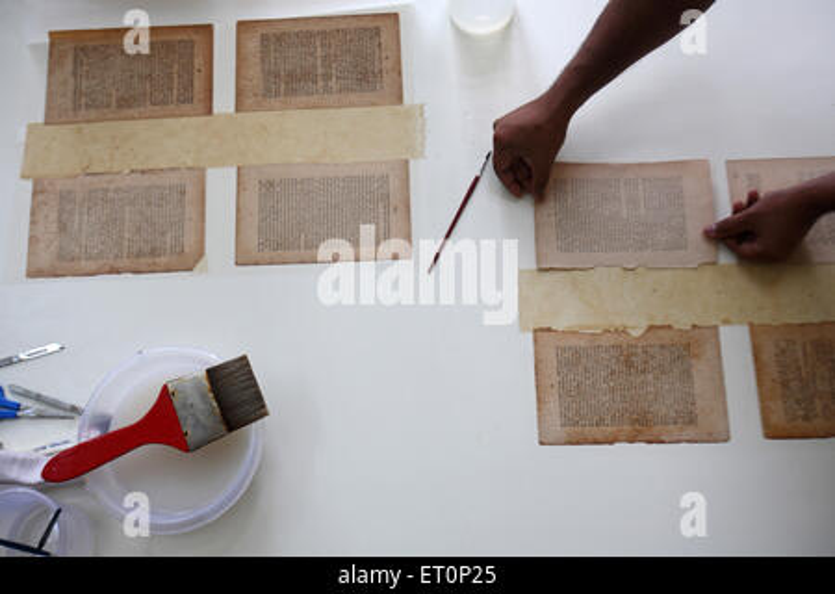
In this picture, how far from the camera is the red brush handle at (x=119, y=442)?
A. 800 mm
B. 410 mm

A

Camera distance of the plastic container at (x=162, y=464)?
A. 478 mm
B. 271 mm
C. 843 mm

C

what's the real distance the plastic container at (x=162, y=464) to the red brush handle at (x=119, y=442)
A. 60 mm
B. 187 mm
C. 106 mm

A

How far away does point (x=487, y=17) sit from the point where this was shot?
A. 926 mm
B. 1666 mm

A

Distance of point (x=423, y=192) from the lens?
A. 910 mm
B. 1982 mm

A

